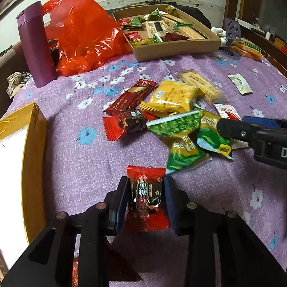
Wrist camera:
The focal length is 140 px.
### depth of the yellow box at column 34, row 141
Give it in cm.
about 12.5 cm

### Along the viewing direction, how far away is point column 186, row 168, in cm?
about 13.0 cm

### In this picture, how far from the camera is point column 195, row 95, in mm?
about 153 mm

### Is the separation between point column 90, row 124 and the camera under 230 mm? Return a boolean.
true

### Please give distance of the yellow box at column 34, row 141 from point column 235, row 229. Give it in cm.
about 20.2 cm

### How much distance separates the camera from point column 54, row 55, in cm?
about 25.1 cm

